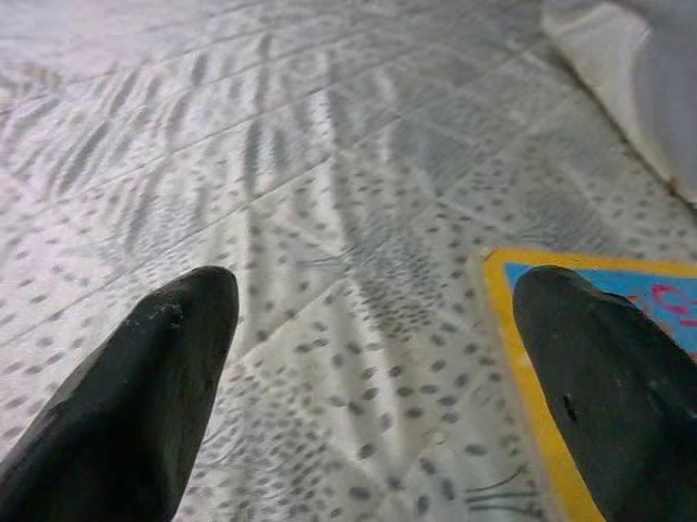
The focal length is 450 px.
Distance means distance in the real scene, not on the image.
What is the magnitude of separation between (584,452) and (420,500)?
0.441ft

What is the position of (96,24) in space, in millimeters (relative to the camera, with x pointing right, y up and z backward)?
(-347, 321, -596)

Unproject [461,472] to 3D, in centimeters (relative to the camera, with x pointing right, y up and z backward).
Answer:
(4.9, -9.6, -19.8)

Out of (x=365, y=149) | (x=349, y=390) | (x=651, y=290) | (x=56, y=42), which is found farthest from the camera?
(x=56, y=42)

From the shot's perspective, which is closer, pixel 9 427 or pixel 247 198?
pixel 9 427

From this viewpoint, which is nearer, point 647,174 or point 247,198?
point 247,198

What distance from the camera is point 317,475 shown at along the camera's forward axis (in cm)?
19.4

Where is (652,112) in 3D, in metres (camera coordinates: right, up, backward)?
(0.257, 0.127, -0.376)

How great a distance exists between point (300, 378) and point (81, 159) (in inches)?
11.01

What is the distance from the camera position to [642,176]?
15.15 inches

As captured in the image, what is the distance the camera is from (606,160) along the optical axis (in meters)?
0.401

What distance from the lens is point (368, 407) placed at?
8.56 inches

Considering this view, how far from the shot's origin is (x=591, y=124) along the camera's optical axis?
0.444 meters

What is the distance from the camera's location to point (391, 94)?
0.468m

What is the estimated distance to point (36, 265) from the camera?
0.907 feet

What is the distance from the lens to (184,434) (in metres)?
0.072

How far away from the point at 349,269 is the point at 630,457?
0.226 meters

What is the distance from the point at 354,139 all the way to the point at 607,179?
0.222 metres

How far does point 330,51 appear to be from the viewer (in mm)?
547

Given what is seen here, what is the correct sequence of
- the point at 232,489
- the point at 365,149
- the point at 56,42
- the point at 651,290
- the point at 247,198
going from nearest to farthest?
the point at 232,489 < the point at 651,290 < the point at 247,198 < the point at 365,149 < the point at 56,42

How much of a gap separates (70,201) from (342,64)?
1.100 ft

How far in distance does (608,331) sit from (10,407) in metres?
0.256
